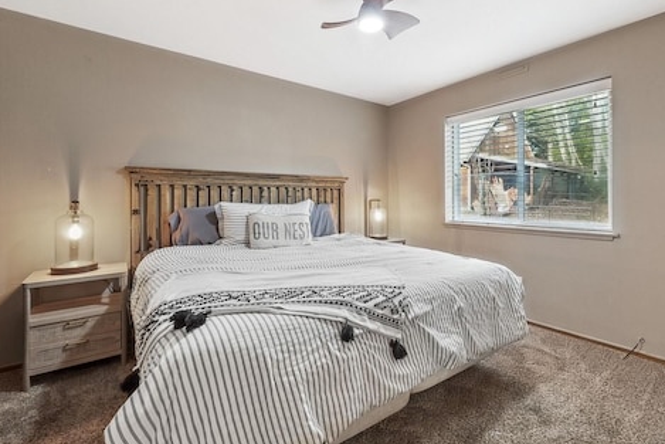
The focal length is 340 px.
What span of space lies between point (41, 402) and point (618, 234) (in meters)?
3.84

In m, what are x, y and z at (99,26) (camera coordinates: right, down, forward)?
(-1.67, -1.43, 2.63)

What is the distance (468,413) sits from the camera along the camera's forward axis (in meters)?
1.79

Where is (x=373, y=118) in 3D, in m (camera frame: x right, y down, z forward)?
(0.55, -1.32, 4.26)

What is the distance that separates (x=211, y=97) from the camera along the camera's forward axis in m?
3.20

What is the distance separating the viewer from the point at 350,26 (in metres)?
2.44

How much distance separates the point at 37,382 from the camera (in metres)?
2.34

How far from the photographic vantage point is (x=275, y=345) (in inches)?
47.9

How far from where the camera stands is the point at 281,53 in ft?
9.57

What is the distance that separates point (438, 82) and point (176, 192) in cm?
279

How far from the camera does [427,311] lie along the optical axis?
5.28ft

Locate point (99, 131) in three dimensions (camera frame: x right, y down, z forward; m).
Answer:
(-1.74, -0.70, 2.76)

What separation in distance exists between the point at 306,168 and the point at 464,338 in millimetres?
2536

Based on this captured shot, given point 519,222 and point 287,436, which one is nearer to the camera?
point 287,436

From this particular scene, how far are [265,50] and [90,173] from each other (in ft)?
5.42

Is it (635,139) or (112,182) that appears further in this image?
(112,182)

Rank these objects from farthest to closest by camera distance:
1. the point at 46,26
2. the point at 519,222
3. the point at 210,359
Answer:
the point at 519,222 > the point at 46,26 > the point at 210,359

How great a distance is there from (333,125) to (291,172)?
78 centimetres

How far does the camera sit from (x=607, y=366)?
2.18 metres

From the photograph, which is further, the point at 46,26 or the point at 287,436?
the point at 46,26

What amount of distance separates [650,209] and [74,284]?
412 centimetres

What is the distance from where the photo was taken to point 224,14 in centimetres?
236

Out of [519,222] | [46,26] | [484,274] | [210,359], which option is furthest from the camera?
[519,222]
